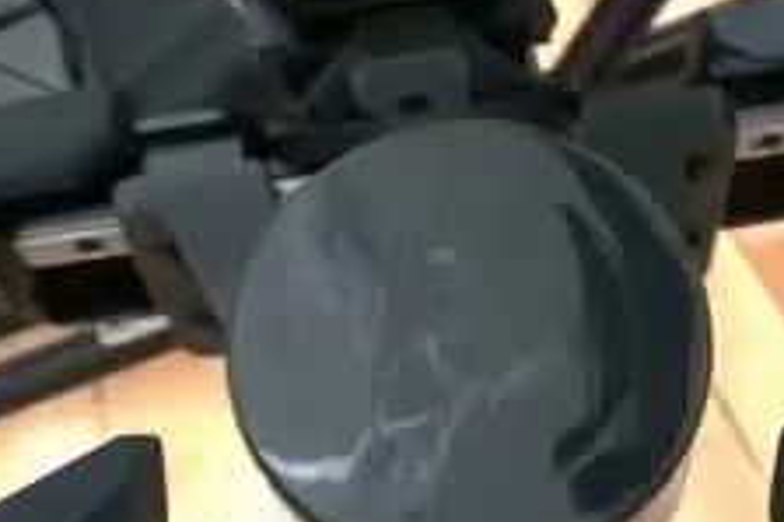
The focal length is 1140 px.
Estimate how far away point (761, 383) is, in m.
0.476
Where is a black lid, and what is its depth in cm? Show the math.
Location: (467, 327)
Endpoints: (232, 348), (708, 348)
Apparent span = 708 − 232 = 476 px
Real span ≈ 4.6 cm
Distance from the camera = focal length × real span ÷ apparent span = 1140 × 4.6 ÷ 476 = 11.0 cm
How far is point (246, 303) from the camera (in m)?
0.114
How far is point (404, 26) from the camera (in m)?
0.223
